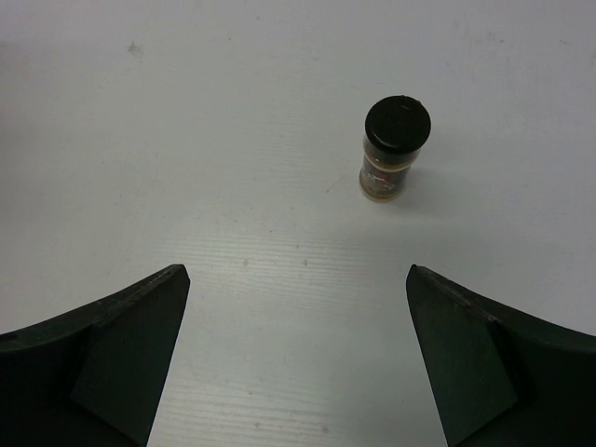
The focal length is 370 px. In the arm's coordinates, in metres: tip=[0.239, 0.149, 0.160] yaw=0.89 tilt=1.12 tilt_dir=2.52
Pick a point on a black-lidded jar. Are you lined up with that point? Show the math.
Black-lidded jar: at (398, 121)
Going straight down, the gripper lands at: (321, 298)
Error right in the picture ~ 0.057 m
Error up in the picture ~ 0.101 m
Picture right, in the arm's axes = (cos(yaw), sin(yaw)) = (cos(0.89), sin(0.89)) = (0.629, 0.777)
Picture up, in the arm's axes = (-sin(yaw), cos(yaw)) = (-0.777, 0.629)
Move = error right * picture right + error up * picture up = 0.057 * (0.629, 0.777) + 0.101 * (-0.777, 0.629) = (-0.043, 0.108) m
Goal = tip + move = (0.239, 0.149) + (-0.043, 0.108) = (0.196, 0.257) m
Length of the move = sqrt((-0.043)**2 + 0.108**2) = 0.116 m
Lined up (within 0.02 m)? 0.116 >= 0.02, so no
